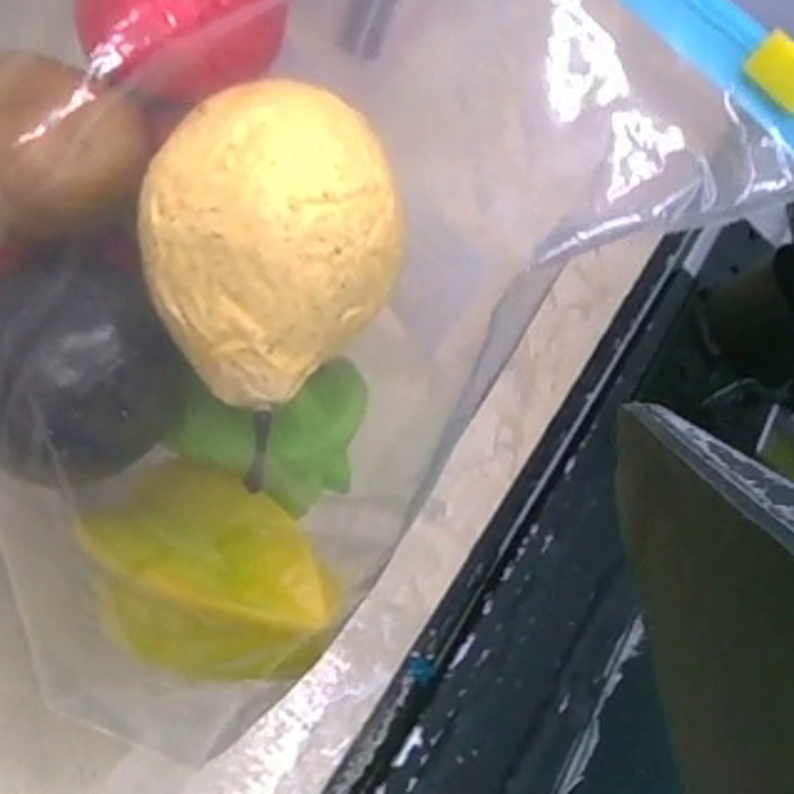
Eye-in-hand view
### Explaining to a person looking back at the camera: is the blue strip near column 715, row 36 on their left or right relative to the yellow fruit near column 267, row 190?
left

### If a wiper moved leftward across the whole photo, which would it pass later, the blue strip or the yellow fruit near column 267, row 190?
the yellow fruit

